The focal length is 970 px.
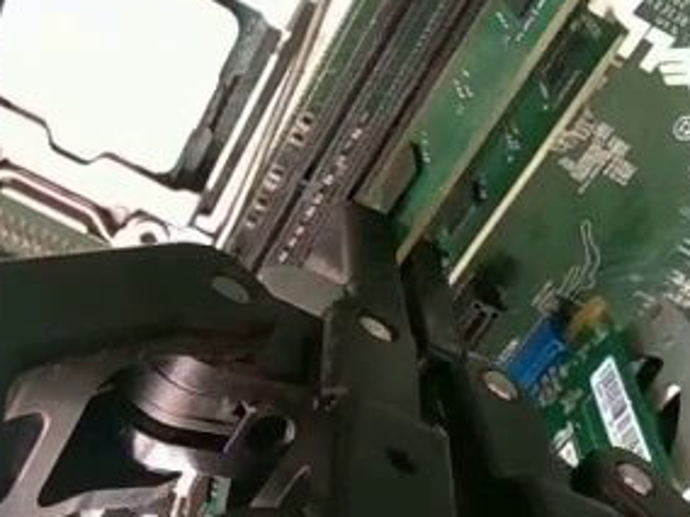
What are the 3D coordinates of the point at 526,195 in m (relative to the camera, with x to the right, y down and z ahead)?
(0.039, -0.013, 0.211)

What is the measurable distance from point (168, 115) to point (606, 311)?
0.101m

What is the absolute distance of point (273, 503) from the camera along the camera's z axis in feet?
0.344

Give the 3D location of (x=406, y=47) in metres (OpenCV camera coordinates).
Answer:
(0.012, -0.042, 0.195)

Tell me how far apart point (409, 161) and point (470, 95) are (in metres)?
0.016

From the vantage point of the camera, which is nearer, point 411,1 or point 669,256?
point 411,1

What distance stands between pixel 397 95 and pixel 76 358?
119mm

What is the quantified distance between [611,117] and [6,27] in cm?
12.3

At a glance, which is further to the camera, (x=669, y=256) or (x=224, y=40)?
(x=669, y=256)

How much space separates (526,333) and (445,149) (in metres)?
0.075

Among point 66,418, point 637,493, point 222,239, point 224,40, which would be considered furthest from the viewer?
point 222,239

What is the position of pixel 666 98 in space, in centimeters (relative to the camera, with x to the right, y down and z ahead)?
(6.5, -3.2, 19.9)

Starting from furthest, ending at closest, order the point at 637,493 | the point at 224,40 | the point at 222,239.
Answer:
the point at 222,239
the point at 224,40
the point at 637,493

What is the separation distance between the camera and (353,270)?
0.480 ft

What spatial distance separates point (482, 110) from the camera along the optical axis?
159 millimetres

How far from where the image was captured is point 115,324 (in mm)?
101

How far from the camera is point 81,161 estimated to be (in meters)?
0.204

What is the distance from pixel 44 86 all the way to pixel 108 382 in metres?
0.105

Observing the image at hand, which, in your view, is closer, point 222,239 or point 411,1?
point 411,1

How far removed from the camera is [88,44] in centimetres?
19.1

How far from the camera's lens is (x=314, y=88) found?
0.658ft

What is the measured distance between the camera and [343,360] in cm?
11.8

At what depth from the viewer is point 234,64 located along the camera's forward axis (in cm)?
19.4
